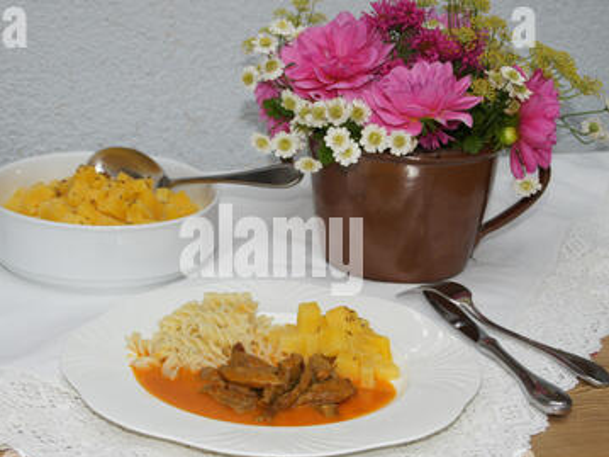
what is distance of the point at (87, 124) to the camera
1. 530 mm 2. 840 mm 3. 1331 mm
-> 3. 1331 mm
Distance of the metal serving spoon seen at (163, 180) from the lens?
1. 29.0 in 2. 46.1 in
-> 2. 46.1 in
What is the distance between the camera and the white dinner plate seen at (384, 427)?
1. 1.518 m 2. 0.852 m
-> 2. 0.852 m
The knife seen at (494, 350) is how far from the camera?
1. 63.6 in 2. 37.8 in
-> 2. 37.8 in
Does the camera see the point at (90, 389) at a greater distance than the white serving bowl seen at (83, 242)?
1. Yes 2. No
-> 2. No
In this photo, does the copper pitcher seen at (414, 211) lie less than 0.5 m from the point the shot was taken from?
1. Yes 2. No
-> 2. No
